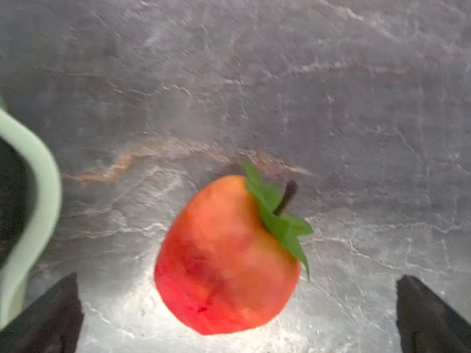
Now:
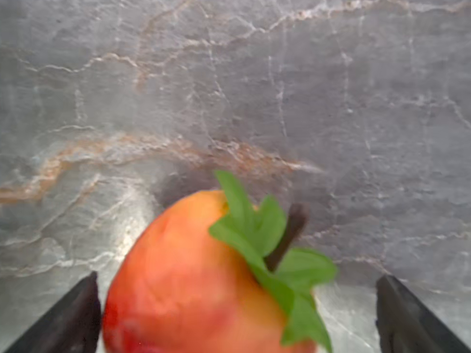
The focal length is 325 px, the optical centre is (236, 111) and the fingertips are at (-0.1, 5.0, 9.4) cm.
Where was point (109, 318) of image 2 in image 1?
[173, 246]
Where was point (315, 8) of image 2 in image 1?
[310, 65]
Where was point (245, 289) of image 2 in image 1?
[259, 229]
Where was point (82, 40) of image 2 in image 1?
[155, 74]
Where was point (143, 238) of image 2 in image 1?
[194, 199]
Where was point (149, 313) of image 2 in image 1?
[202, 238]
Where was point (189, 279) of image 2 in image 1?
[226, 220]
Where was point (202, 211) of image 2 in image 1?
[234, 184]
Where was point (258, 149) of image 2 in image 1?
[268, 156]
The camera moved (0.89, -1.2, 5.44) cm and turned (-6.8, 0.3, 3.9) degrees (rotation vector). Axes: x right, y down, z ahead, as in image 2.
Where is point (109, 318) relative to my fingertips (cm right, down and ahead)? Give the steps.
Match in image 1: (173, 246)
Lens distortion: small
With the camera's turn undone = (173, 246) rotated by (6.8, -0.3, -3.9) degrees = (182, 207)
Shift in y = 207 − 318 = -111 px
Pixels from centre = 207 − 111 = 96 px
Depth = (focal length × move down − pixels from centre × move ahead) / shift = (325 × (-1.2) − 96 × 5.44) / (-111) = (-390 − 522.24) / (-111) = -912.24 / (-111) = 8.2 cm
Right of the camera ≈ -3.2 cm
Down from the camera ≈ 4.9 cm
Offset = (right, down, depth) − fingertips = (-3.2, 4.9, 8.2) − (-0.1, 5.0, 9.4) = (-3.1, -0.1, -1.2) cm
If I closed now, would that point be between the fingertips? maybe
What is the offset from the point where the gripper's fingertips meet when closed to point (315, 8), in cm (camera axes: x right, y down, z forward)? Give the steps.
Match in image 1: (310, 65)
Lens distortion: small, but non-square pixels can throw off triangulation
Depth ≈ 10.8 cm
Right of the camera ≈ 2.6 cm
Down from the camera ≈ -3.2 cm
Offset = (right, down, depth) − fingertips = (2.6, -3.2, 10.8) − (-0.1, 5.0, 9.4) = (2.7, -8.2, 1.4) cm
If I closed now, would that point be between the fingertips? no
